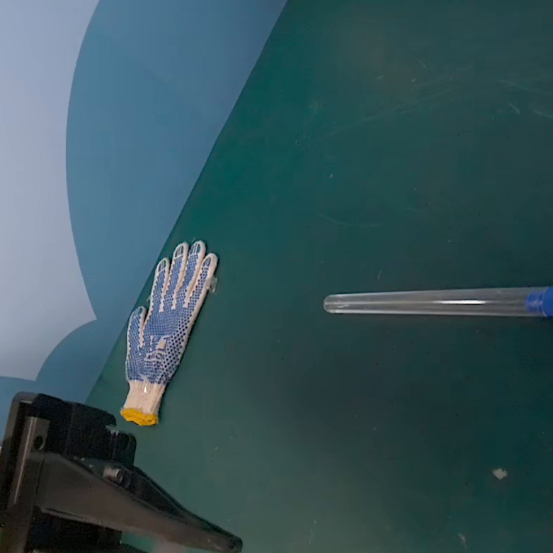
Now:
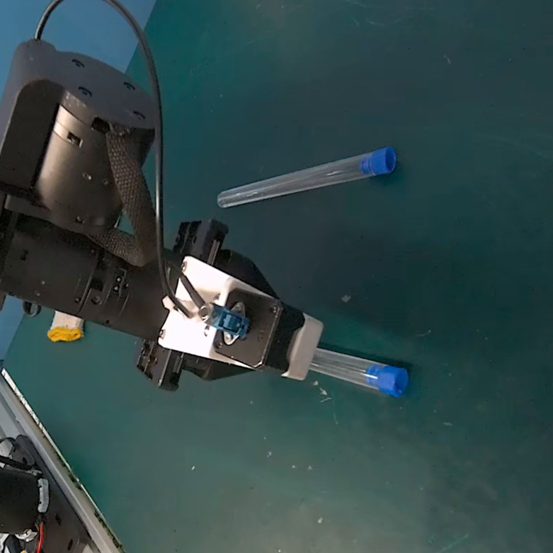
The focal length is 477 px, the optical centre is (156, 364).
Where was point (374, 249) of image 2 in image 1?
[545, 418]
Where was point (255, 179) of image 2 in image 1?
[372, 286]
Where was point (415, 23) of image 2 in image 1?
out of view
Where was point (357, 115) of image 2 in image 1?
[518, 230]
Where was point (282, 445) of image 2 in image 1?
out of view
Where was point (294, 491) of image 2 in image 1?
out of view
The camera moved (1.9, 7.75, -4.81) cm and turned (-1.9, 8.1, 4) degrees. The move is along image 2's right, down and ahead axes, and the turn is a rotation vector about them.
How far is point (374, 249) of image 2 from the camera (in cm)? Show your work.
In image 1: (545, 418)
Lens distortion: small, but non-square pixels can throw off triangulation
Depth by eye ~ 32.5 cm
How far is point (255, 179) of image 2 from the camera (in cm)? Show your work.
In image 1: (372, 286)
Lens distortion: small, but non-square pixels can throw off triangulation
Depth by eye ~ 43.0 cm
